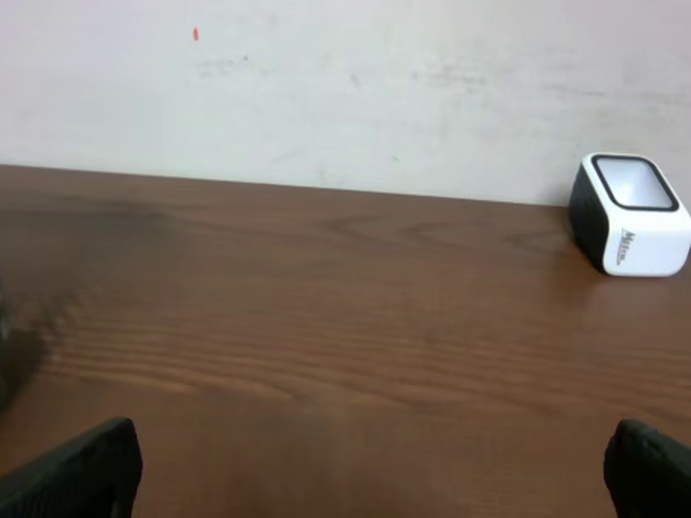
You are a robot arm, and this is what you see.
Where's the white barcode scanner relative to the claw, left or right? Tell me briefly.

Confirmed: right.

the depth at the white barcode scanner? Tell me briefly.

It's roughly 458 millimeters from the lens.

